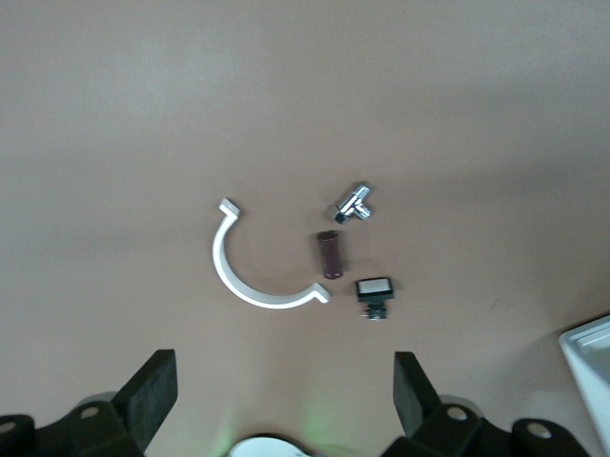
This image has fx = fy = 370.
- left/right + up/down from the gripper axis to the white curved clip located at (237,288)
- left: 9.1 centimetres; down: 4.9 centimetres
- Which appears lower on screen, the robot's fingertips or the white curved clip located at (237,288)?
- the robot's fingertips
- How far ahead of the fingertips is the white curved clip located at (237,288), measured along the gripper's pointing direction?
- 36.1 centimetres
